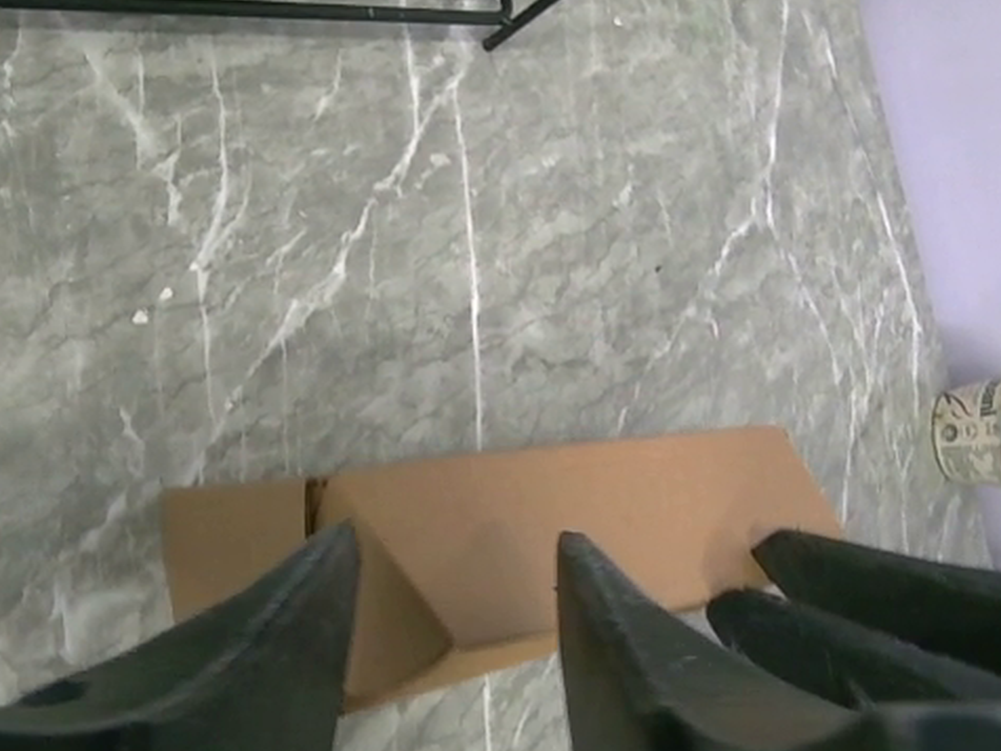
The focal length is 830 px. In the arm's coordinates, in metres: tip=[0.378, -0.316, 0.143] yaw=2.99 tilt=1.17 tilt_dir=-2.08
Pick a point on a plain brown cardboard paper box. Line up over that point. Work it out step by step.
Plain brown cardboard paper box: at (459, 531)
Spot straight below the gripper: (400, 547)
Error right in the image ≈ 0.016 m
Error up in the image ≈ 0.003 m
Image right, in the arm's axes = (cos(yaw), sin(yaw)) = (cos(2.99), sin(2.99)) = (-0.989, 0.151)
Image up, in the arm's axes = (-sin(yaw), cos(yaw)) = (-0.151, -0.989)
Move = error right × image right + error up × image up = 0.016 × (-0.989, 0.151) + 0.003 × (-0.151, -0.989) = (-0.016, -0.001) m
Goal = tip + move = (0.378, -0.316) + (-0.016, -0.001) = (0.362, -0.317) m
Distance to move = √((-0.016)² + (-0.001)²) = 0.016 m
Lined up before moving (within 0.02 m)? 0.016 < 0.02, so yes
